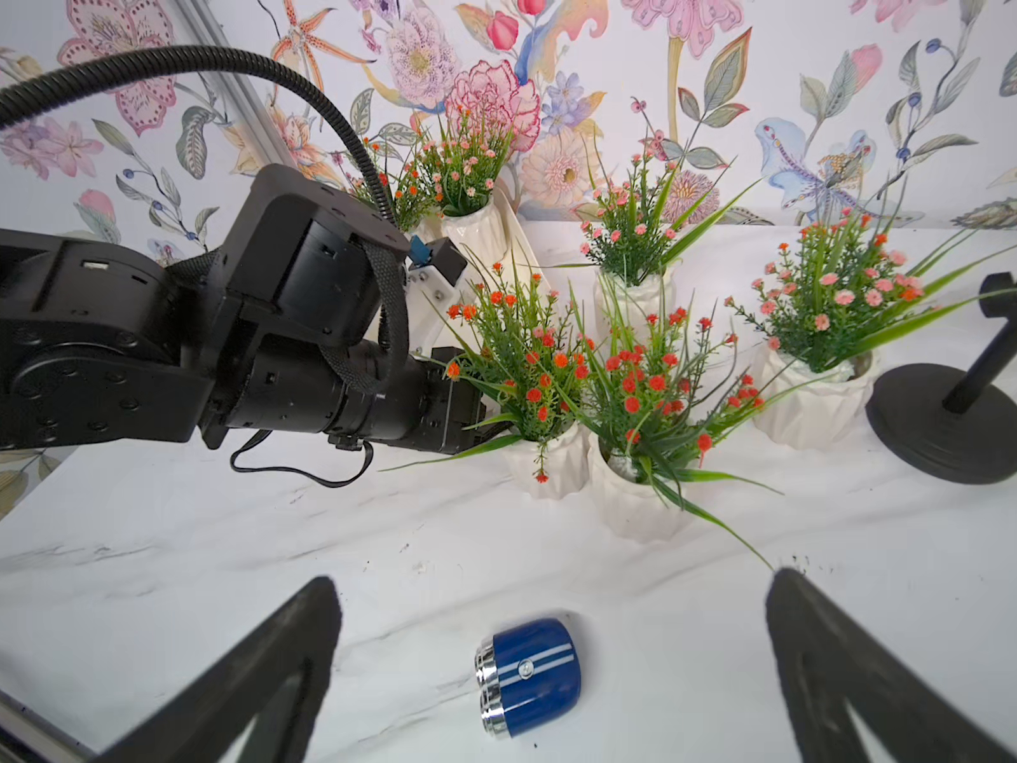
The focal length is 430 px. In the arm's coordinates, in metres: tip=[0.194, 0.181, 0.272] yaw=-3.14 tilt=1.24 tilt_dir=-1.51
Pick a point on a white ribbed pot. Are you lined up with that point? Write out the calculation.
White ribbed pot: at (809, 419)
Going straight down, the gripper lands at: (615, 741)
Offset right in the image ≈ 0.185 m
Offset up in the image ≈ 0.193 m
Image right, in the arm's axes = (cos(yaw), sin(yaw)) = (cos(-3.14), sin(-3.14)) = (-1.000, -0.002)
Image up, in the arm's axes = (-sin(yaw), cos(yaw)) = (0.002, -1.000)
Move = offset right × image right + offset up × image up = 0.185 × (-1.000, -0.002) + 0.193 × (0.002, -1.000) = (-0.185, -0.193) m
Goal = tip + move = (0.194, 0.181) + (-0.185, -0.193) = (0.009, -0.012) m
Length of the move = √((-0.185)² + (-0.193)²) = 0.267 m
Lined up (within 0.02 m)? 0.267 ≥ 0.02, so no
